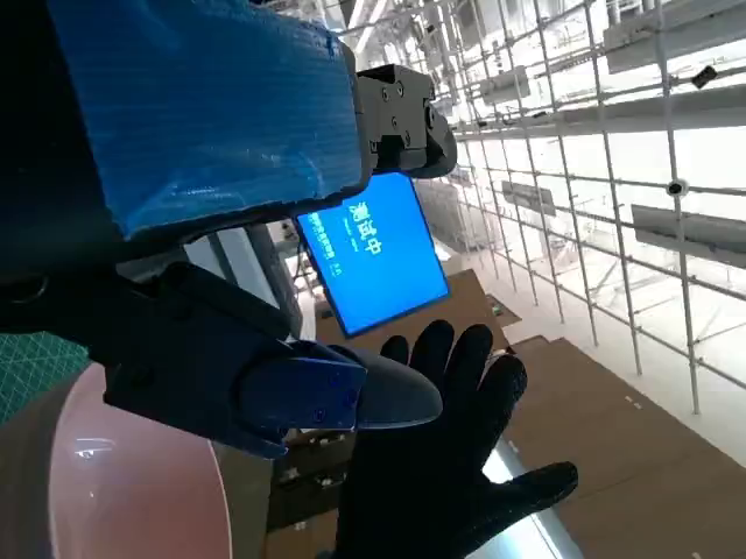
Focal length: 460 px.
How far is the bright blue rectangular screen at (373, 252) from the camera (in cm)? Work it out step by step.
True size ~ 34.6 cm
Opposite edges: (318, 277), (428, 228)
Size in pixels = sqrt((428 - 318)**2 + (277 - 228)**2) = 120 px
Depth = focal length * true size / size in pixels = 460 * 34.6 / 120 = 132.6 cm
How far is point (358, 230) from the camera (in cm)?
127.5
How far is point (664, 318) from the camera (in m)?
3.60
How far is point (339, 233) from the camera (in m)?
1.26
